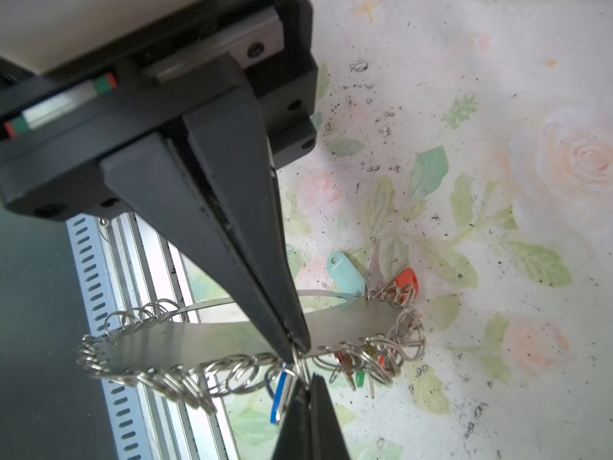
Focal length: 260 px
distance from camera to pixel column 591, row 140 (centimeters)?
22.0
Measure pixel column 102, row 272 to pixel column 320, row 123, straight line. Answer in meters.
0.287
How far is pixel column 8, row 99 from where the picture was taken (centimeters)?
6.9
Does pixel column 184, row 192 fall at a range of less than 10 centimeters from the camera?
yes
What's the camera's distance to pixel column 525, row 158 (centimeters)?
22.7
